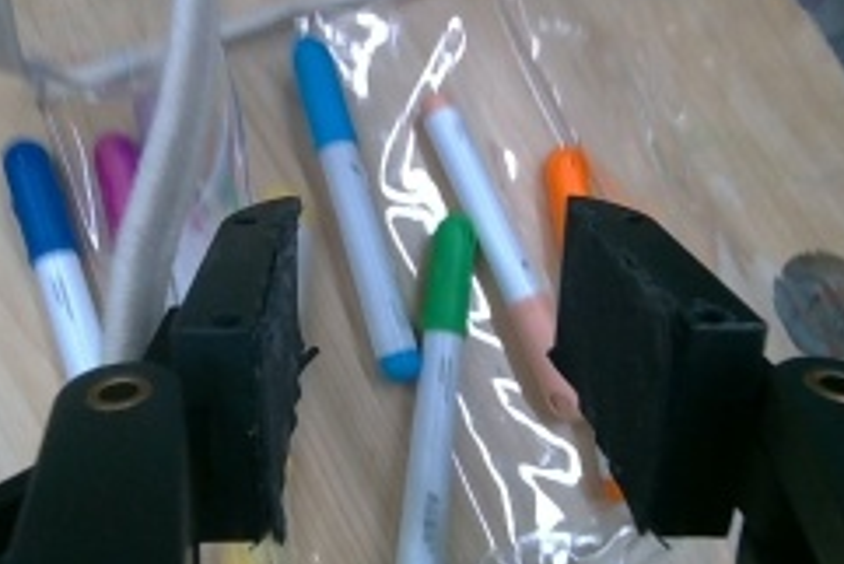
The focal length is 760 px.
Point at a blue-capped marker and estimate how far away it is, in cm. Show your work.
Position in the image: (390, 334)
Endpoints: (306, 35), (404, 379)
Size in the image = sqrt((404 - 306)^2 + (379 - 35)^2) = 358 px
Actual size ≈ 13.9 cm
Distance from the camera = focal length * actual size / size in the image = 760 * 13.9 / 358 = 29.5 cm
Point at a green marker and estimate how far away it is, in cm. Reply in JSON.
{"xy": [453, 253], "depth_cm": 28.1}
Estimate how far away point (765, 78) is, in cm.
34.9
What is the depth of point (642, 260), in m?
0.084
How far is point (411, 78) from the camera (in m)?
0.319
